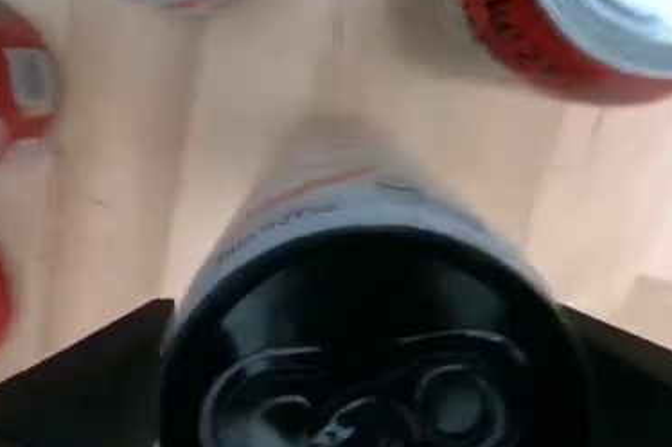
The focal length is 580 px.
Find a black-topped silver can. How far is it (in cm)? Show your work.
Position in the image: (369, 386)
Endpoints: (164, 343), (575, 343)
Size in pixels = 575 - 164 = 411 px
Real size ~ 5.4 cm
Depth = focal length * real size / size in pixels = 580 * 5.4 / 411 = 7.6 cm
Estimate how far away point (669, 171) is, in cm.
21.5
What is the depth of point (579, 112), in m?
0.21
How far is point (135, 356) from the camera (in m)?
0.09
